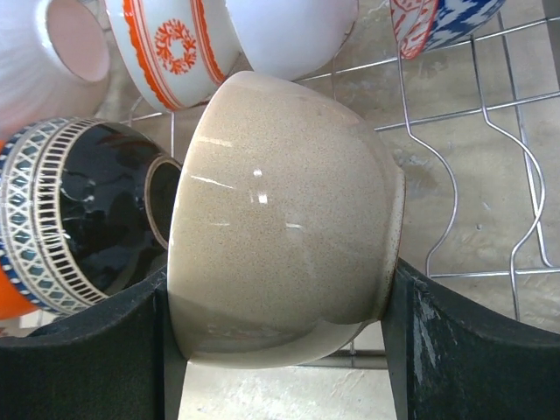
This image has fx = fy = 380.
**Question:** Camera-to-pixel (311, 40) range?
(a) 36.2 cm (b) 18.8 cm (c) 69.9 cm (d) 9.8 cm
**Answer:** b

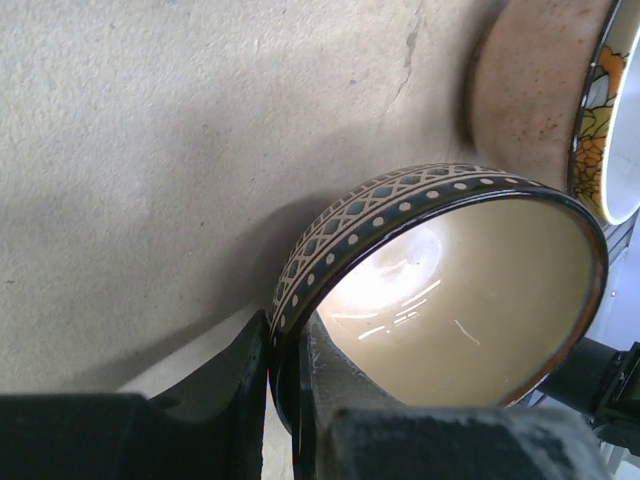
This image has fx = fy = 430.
**Question:** Camera-to-pixel (468, 387) range?
(a) 8.0 cm (b) 17.3 cm
**Answer:** b

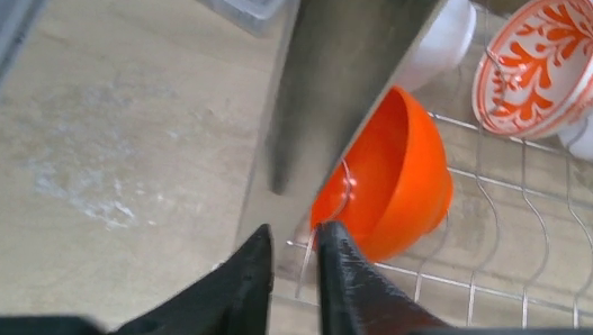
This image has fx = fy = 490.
**Question:** Camera-to-pixel (277, 2) range?
(a) 19.5 cm (b) 9.7 cm (c) 39.5 cm (d) 4.8 cm
**Answer:** c

